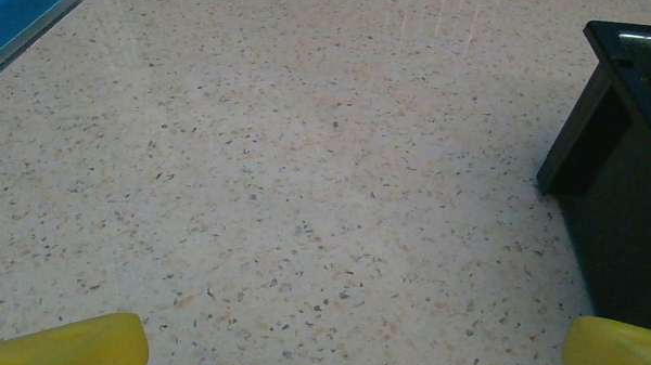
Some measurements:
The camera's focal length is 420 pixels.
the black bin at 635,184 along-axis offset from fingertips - 0.07 metres
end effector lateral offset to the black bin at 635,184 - 0.10 metres to the right
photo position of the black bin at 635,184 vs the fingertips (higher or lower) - higher
